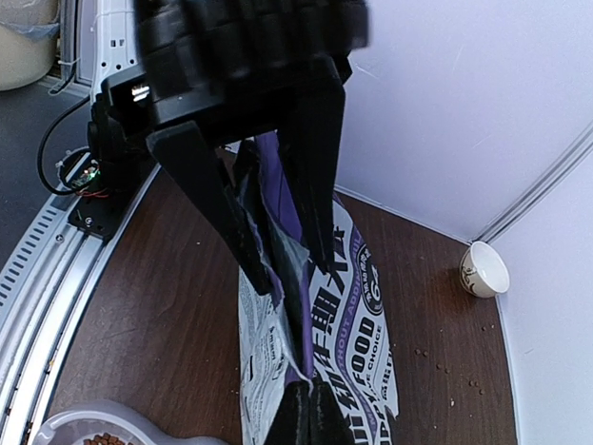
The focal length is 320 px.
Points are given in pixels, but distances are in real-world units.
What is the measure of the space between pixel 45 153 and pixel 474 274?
761 millimetres

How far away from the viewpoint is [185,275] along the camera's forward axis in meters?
0.39

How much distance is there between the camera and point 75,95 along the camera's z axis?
49.2 centimetres

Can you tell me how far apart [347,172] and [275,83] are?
0.56 meters

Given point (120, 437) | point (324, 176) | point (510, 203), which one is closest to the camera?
point (324, 176)

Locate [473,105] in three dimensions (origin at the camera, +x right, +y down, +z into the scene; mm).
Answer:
(315, -210, 492)

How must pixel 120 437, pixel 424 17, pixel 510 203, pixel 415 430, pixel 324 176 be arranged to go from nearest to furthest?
pixel 324 176, pixel 120 437, pixel 415 430, pixel 424 17, pixel 510 203

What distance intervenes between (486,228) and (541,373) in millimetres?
378

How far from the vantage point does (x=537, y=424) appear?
0.39 meters

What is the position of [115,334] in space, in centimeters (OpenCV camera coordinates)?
(-20.4, 12.5, 31.0)

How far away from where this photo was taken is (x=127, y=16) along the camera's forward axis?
10.83 inches

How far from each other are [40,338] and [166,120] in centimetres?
33.7

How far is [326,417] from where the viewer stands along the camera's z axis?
0.07 m

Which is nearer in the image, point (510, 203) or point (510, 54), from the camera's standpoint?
point (510, 54)

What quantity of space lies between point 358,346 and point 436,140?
0.47 m

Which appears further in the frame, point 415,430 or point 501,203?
point 501,203

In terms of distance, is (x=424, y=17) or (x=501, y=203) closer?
(x=424, y=17)

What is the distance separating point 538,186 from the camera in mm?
575

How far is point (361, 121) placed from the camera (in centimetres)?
55.6

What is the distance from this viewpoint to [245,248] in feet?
0.43

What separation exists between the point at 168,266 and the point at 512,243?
0.71 meters

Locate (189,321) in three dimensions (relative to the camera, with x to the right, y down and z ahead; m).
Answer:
(-0.126, 0.117, 0.355)

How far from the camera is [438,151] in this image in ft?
1.89
